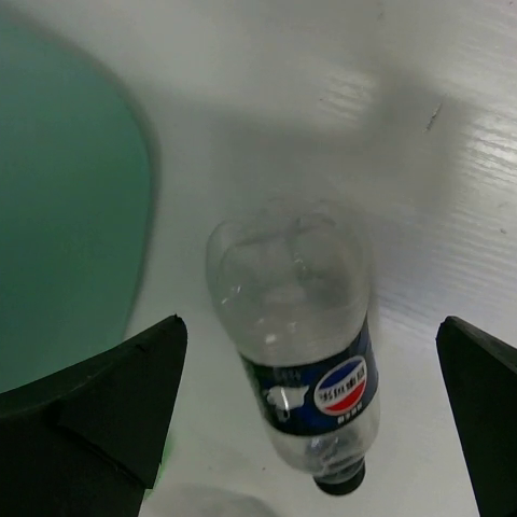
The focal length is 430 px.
<question>Is the bottle located at (288, 268) small enough across to fit a 3 in opening?
1: Yes 2: No</question>
<answer>1</answer>
<question>Need the bottle located at (288, 268)'s length.
1: 4.9 in 2: 10.6 in 3: 22.9 in</question>
<answer>1</answer>
